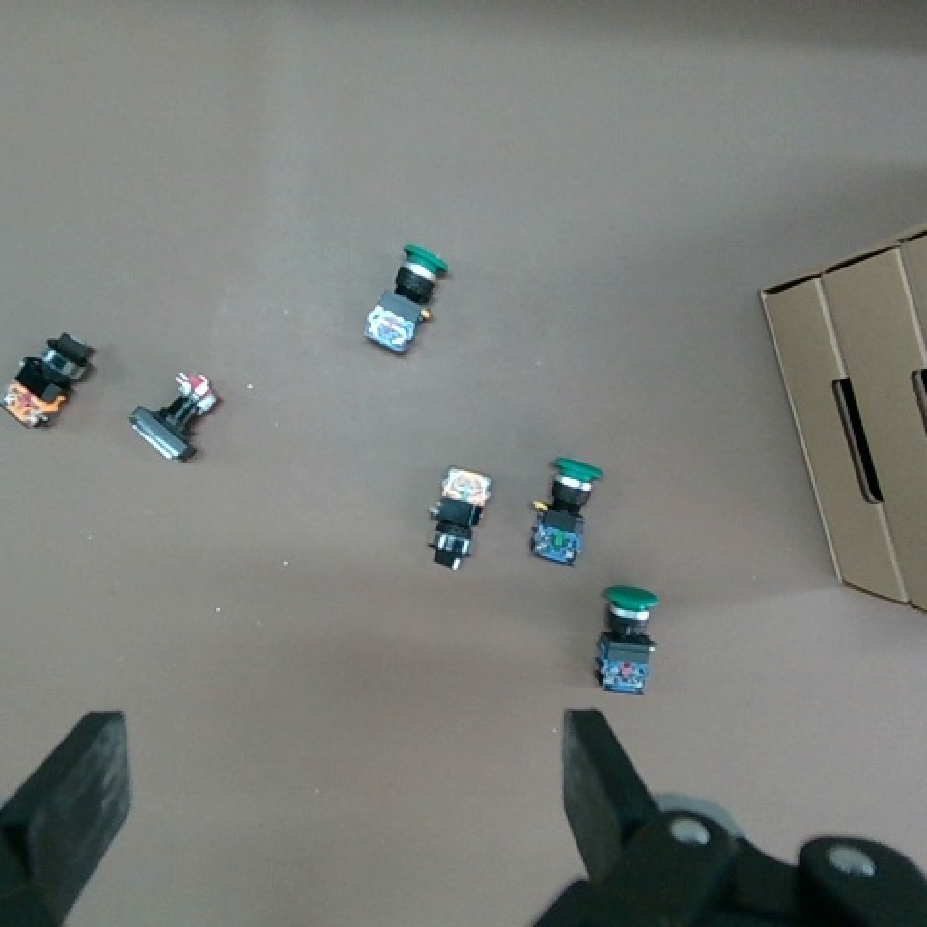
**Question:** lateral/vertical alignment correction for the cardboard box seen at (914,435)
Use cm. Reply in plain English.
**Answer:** 32.7 cm right and 4.5 cm up to line up with the cardboard box seen at (914,435).

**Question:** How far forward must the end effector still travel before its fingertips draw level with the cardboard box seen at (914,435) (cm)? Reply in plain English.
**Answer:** Roughly 28.7 cm ahead of the tips.

